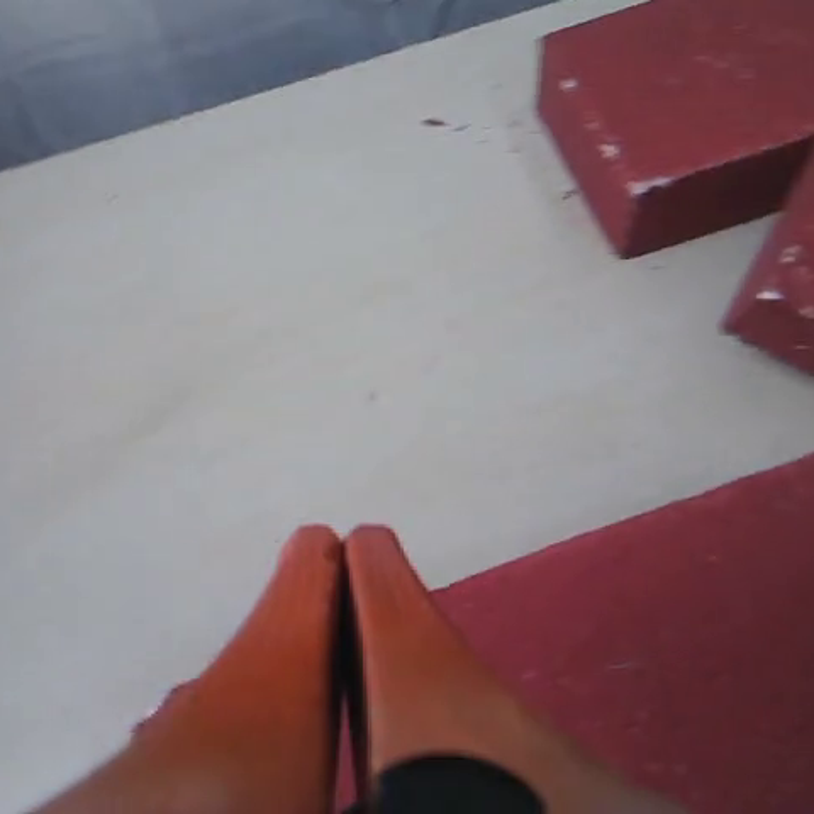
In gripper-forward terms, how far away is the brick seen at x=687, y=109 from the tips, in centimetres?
~30.8 centimetres
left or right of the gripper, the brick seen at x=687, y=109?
right
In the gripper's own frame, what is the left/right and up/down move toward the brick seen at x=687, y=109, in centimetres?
16.3 centimetres right, 4.8 centimetres up
